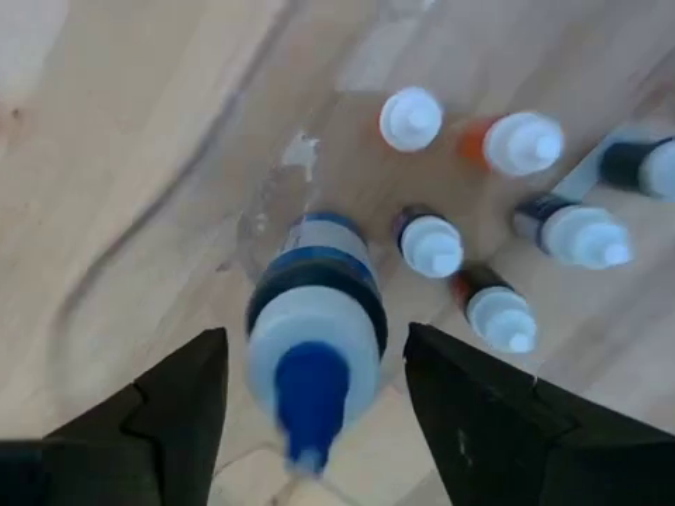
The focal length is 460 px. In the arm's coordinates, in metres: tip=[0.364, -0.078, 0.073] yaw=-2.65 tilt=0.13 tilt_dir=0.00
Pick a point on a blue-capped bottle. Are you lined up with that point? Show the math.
Blue-capped bottle: at (315, 325)
Spot straight below the gripper: (312, 337)
Gap right in the image ≈ 0.000 m
Gap up in the image ≈ 0.004 m
Image right, in the arm's axes = (cos(yaw), sin(yaw)) = (cos(-2.65), sin(-2.65)) = (-0.882, -0.472)
Image up, in the arm's axes = (-sin(yaw), cos(yaw)) = (0.472, -0.882)
Move = gap right × image right + gap up × image up = 0.000 × (-0.882, -0.472) + 0.004 × (0.472, -0.882) = (0.002, -0.004) m
Target = tip + move = (0.364, -0.078) + (0.002, -0.004) = (0.366, -0.082) m
Length of the move = √(0.002² + (-0.004)²) = 0.004 m
Lined up (within 0.02 m)? 0.004 < 0.02, so yes
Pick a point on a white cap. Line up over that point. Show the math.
White cap: at (412, 110)
Spot straight below the gripper: (312, 337)
Gap right in the image ≈ 0.027 m
Gap up in the image ≈ 0.053 m
Image right, in the arm's axes = (cos(yaw), sin(yaw)) = (cos(-2.65), sin(-2.65)) = (-0.882, -0.472)
Image up, in the arm's axes = (-sin(yaw), cos(yaw)) = (0.472, -0.882)
Move = gap right × image right + gap up × image up = 0.027 × (-0.882, -0.472) + 0.053 × (0.472, -0.882) = (0.001, -0.059) m
Target = tip + move = (0.364, -0.078) + (0.001, -0.059) = (0.365, -0.137) m
Length of the move = √(0.001² + (-0.059)²) = 0.059 m
Already lined up (within 0.02 m)? 0.059 ≥ 0.02, so no
